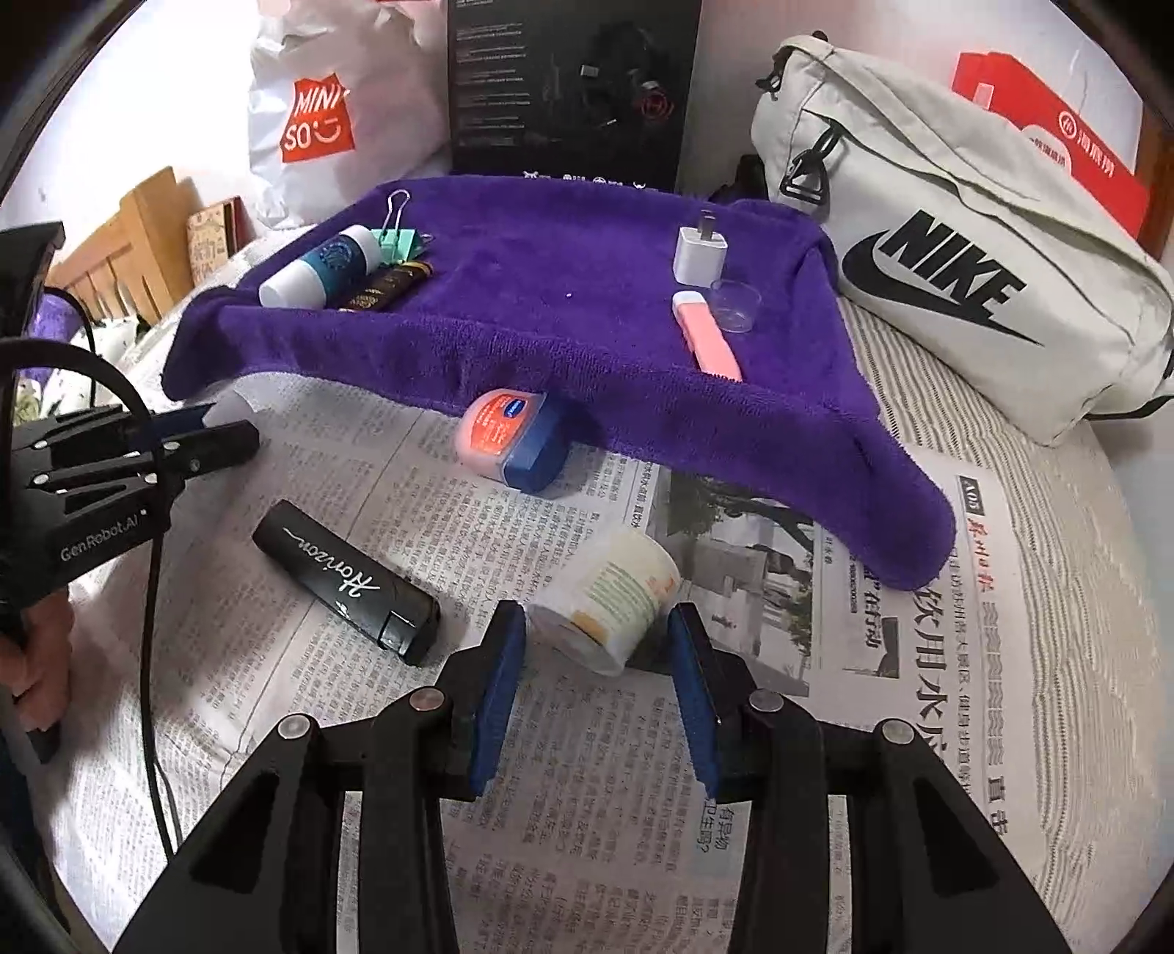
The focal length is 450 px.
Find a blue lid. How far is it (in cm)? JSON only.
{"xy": [540, 452], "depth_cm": 14.2}
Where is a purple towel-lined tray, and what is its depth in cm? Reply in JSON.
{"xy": [552, 286], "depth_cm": 22.8}
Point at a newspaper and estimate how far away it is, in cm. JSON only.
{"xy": [596, 842], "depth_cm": 8.9}
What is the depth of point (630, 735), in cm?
10.9
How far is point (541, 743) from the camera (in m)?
0.107
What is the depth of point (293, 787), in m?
0.047
